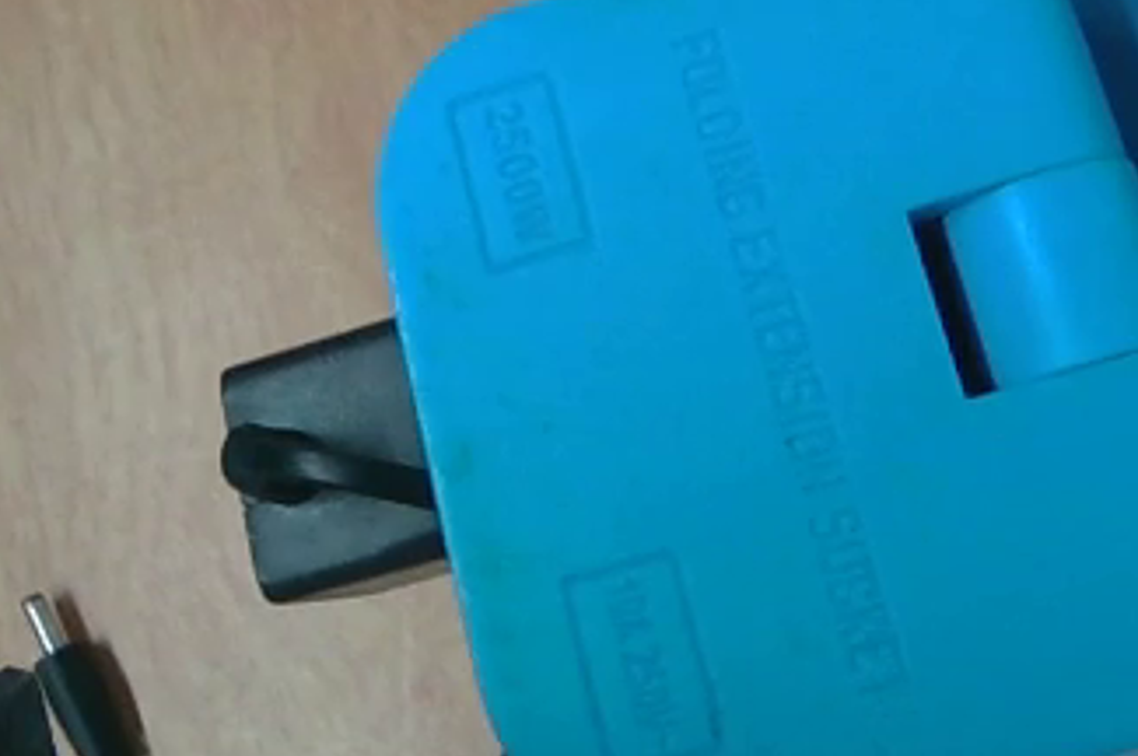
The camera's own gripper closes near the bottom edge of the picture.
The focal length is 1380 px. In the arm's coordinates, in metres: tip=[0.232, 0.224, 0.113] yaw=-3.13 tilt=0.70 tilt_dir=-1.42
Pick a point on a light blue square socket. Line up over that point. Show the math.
Light blue square socket: at (817, 372)
Going straight down, the gripper lands at: (640, 742)
Error right in the image ≈ 0.012 m
Error up in the image ≈ 0.026 m
Image right, in the arm's axes = (cos(yaw), sin(yaw)) = (cos(-3.13), sin(-3.13)) = (-1.000, -0.012)
Image up, in the arm's axes = (-sin(yaw), cos(yaw)) = (0.012, -1.000)
Move = error right · image right + error up · image up = 0.012 · (-1.000, -0.012) + 0.026 · (0.012, -1.000) = (-0.012, -0.026) m
New position = tip + move = (0.232, 0.224) + (-0.012, -0.026) = (0.220, 0.198) m
Distance to move = √((-0.012)² + (-0.026)²) = 0.029 m
Lined up to begin with (within 0.02 m)? 0.029 ≥ 0.02, so no
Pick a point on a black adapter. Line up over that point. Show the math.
Black adapter: at (320, 460)
Going straight down, the gripper lands at: (640, 742)
Error right in the image ≈ -0.033 m
Error up in the image ≈ 0.022 m
Image right, in the arm's axes = (cos(yaw), sin(yaw)) = (cos(-3.13), sin(-3.13)) = (-1.000, -0.012)
Image up, in the arm's axes = (-sin(yaw), cos(yaw)) = (0.012, -1.000)
Move = error right · image right + error up · image up = -0.033 · (-1.000, -0.012) + 0.022 · (0.012, -1.000) = (0.033, -0.022) m
New position = tip + move = (0.232, 0.224) + (0.033, -0.022) = (0.265, 0.202) m
Distance to move = √(0.033² + (-0.022)²) = 0.040 m
Lined up to begin with (within 0.02 m)? 0.040 ≥ 0.02, so no
